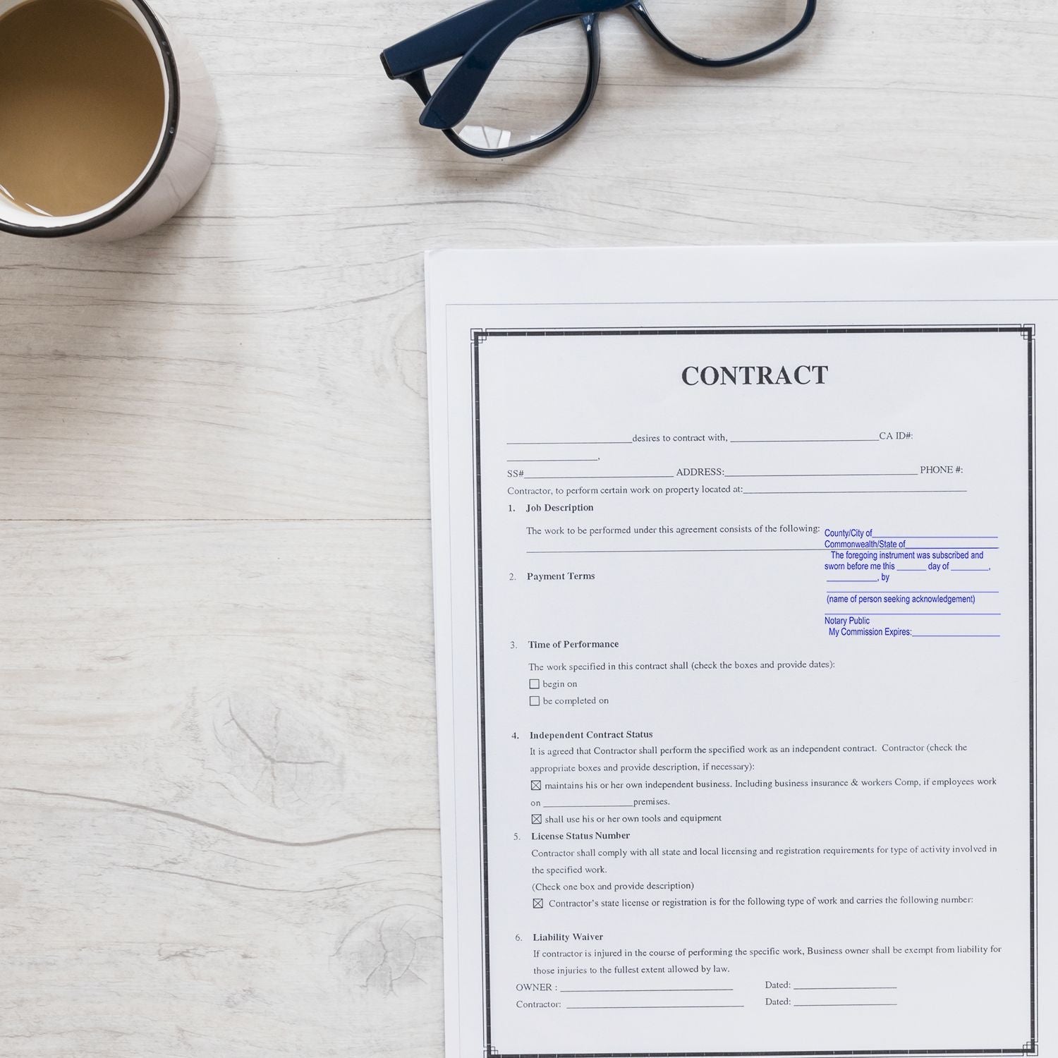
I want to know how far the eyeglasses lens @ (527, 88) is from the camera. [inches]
Somewhere near 13.4 in.
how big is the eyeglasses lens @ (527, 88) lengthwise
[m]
Probably 0.050 m.
